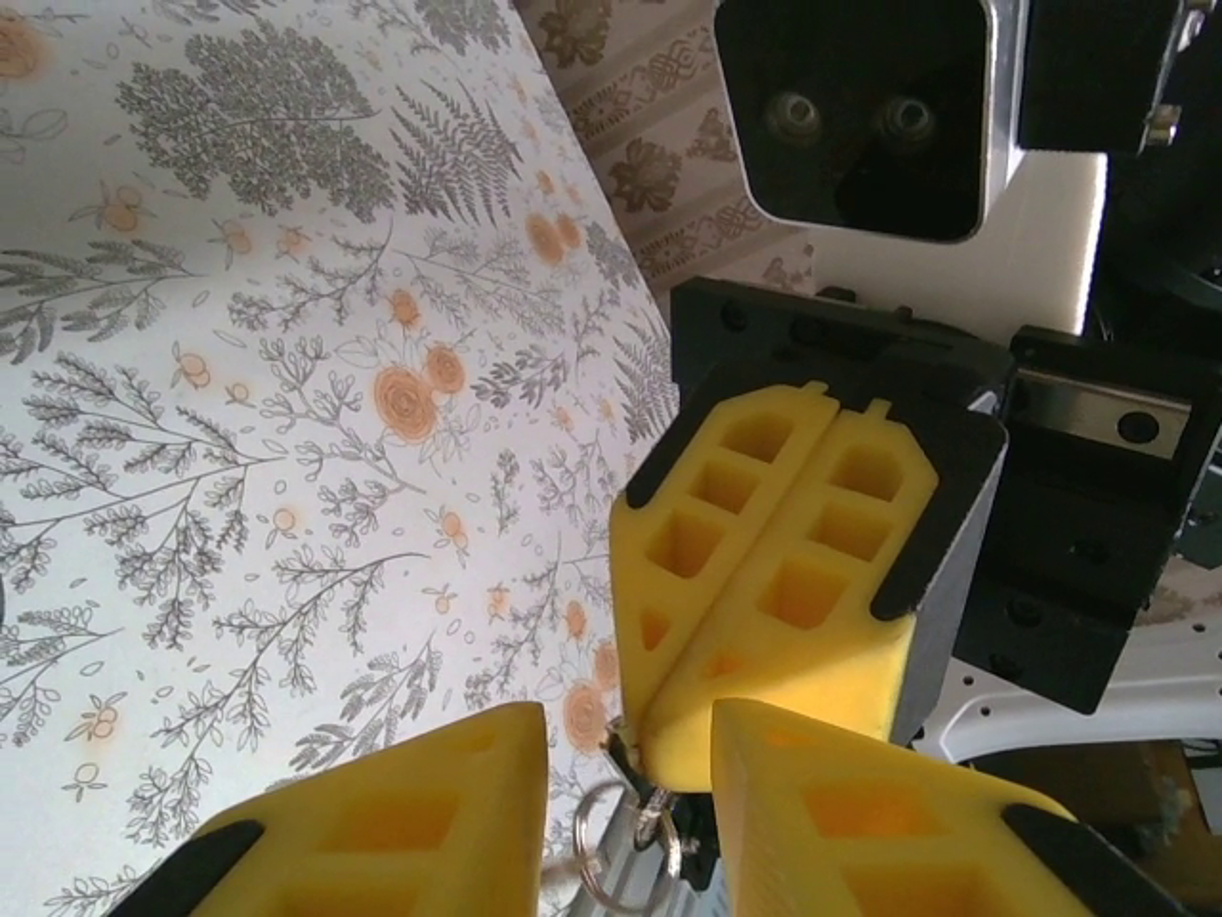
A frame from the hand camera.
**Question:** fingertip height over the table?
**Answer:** 21.3 centimetres

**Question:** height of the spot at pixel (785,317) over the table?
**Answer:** 23.0 centimetres

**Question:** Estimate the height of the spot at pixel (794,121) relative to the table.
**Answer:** 24.8 centimetres

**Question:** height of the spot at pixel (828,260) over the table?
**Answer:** 23.9 centimetres

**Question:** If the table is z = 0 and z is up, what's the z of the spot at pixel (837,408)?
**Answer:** 23.9 centimetres

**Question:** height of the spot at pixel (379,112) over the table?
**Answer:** 0.0 centimetres

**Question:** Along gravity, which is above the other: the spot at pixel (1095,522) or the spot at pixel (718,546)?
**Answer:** the spot at pixel (1095,522)

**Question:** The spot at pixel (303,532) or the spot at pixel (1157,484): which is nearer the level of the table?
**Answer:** the spot at pixel (303,532)

